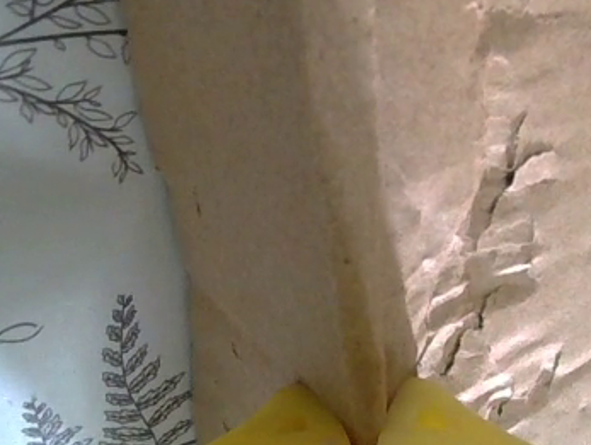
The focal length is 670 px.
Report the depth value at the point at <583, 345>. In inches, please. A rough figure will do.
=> Roughly 6 inches.
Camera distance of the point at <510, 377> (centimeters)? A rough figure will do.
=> Roughly 14 centimeters.
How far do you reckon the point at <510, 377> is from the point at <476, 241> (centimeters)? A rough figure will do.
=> Roughly 4 centimeters.
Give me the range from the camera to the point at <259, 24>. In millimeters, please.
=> Roughly 76 millimeters.
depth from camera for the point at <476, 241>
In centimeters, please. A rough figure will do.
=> Roughly 12 centimeters.
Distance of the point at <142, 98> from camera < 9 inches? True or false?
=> True.
